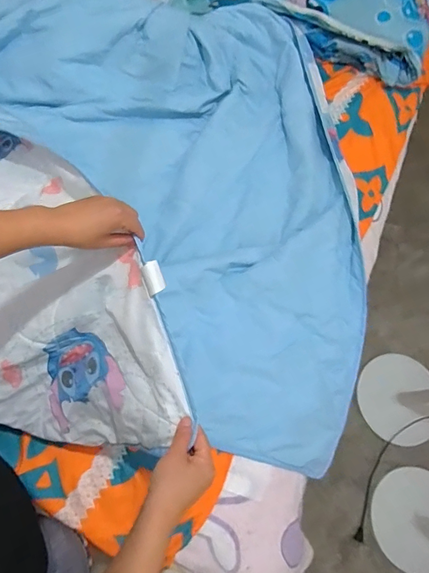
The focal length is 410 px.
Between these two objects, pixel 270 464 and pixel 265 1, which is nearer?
pixel 270 464

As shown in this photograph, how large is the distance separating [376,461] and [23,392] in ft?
3.777

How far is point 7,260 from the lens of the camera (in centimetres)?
73.4

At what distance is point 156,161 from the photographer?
97.2cm

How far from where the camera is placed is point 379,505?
137.8 cm

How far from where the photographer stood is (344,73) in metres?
1.135

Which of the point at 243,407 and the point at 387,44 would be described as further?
the point at 387,44

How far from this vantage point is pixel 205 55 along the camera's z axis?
40.33 inches

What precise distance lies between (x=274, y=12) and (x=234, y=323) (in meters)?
0.823

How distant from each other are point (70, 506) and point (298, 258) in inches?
25.65

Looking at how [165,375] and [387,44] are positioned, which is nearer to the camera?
[165,375]

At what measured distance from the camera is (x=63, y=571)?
1.993ft

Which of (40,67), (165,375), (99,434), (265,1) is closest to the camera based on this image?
(165,375)

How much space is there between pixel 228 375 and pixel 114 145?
609 mm

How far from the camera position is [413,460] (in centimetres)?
139.5

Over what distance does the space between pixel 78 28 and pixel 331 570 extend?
5.459 ft

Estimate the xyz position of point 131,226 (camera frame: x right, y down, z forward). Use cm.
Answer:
(-11.0, -8.0, 52.8)

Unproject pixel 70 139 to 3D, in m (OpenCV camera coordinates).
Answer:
(-0.350, -0.356, 0.946)

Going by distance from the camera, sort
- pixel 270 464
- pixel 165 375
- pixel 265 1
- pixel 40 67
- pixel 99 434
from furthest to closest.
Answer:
pixel 265 1 > pixel 40 67 > pixel 270 464 > pixel 99 434 > pixel 165 375

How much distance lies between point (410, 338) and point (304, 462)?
0.975m

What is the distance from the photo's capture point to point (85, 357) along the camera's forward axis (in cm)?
64.1

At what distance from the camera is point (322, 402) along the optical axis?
2.779ft

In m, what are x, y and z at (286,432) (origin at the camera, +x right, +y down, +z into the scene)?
(0.137, 0.280, 0.813)
